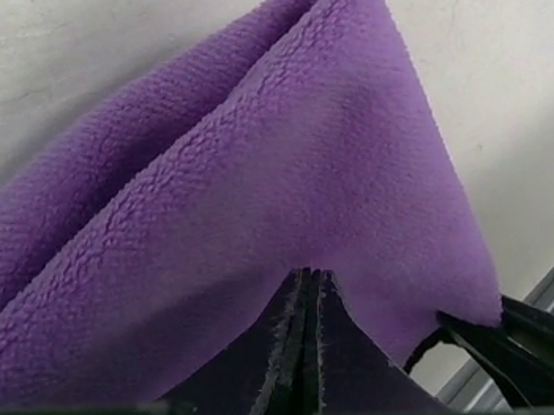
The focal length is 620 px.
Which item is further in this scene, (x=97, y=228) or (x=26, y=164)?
(x=26, y=164)

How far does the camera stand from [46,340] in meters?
0.136

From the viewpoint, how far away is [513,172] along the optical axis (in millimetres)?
296

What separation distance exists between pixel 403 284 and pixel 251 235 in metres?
0.051

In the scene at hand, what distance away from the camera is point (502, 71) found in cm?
27.7

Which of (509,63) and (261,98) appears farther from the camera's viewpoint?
(509,63)

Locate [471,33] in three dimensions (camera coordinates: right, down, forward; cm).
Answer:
(8.4, -7.6, 25.7)

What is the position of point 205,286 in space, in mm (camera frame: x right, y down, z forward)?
(-17, 19, 152)

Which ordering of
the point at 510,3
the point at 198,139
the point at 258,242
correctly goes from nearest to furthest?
the point at 198,139 → the point at 258,242 → the point at 510,3

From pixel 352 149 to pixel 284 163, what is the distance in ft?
0.058

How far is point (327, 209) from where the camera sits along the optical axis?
15.4 cm

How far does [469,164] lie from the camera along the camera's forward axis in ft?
0.886

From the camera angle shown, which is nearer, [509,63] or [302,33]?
[302,33]

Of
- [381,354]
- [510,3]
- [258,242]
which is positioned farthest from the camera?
[510,3]

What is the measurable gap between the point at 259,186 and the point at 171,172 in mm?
22

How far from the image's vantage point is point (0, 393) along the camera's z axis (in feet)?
0.440

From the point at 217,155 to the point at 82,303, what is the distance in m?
0.042

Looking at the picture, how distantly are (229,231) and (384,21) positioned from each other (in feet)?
0.196

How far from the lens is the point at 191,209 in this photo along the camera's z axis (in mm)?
136

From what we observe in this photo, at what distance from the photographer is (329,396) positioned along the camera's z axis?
0.077 metres

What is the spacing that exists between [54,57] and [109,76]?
0.014m

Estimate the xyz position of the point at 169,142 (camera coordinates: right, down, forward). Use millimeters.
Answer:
(-24, -15, 141)

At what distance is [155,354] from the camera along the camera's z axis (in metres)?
0.155
